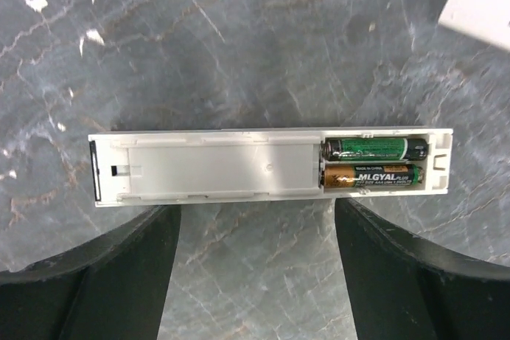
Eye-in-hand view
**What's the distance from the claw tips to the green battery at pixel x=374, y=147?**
5.8 cm

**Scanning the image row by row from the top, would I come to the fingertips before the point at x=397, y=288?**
yes

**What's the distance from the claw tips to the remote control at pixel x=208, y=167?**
3.5 cm

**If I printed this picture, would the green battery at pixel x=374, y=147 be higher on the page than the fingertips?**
yes

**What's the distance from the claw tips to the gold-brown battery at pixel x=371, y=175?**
5.2 cm

